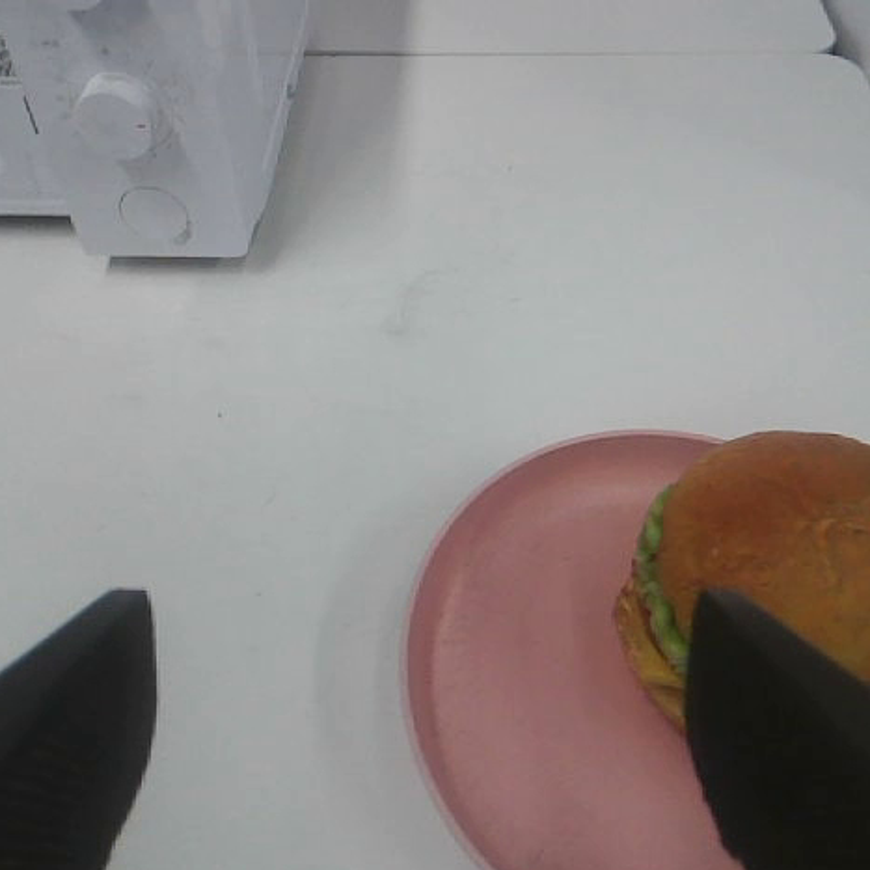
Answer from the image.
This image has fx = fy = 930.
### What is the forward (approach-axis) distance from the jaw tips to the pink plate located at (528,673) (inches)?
Close to 8.0 in.

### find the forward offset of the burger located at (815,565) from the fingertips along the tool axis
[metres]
Looks like 0.145 m.

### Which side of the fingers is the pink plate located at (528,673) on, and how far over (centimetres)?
Maybe 4.5 cm to the right.

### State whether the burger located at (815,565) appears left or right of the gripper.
I'd say right.

